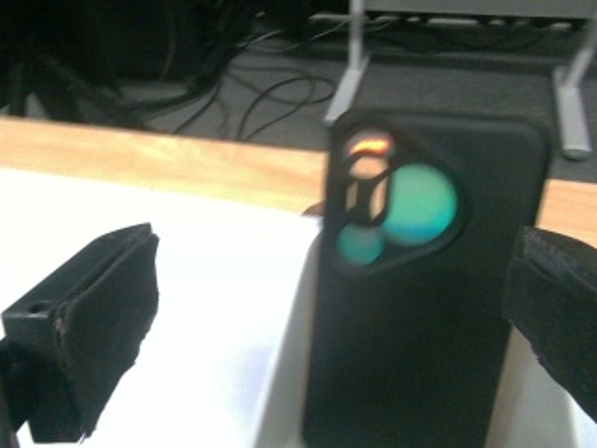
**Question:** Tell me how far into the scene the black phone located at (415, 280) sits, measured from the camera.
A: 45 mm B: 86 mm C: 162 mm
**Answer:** C

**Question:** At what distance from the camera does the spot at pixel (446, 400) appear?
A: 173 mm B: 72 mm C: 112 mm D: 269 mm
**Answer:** A

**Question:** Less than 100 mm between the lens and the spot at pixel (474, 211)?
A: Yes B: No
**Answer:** B

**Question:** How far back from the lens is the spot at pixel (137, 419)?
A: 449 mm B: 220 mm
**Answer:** B

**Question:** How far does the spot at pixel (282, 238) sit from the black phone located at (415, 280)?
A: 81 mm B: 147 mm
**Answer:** B

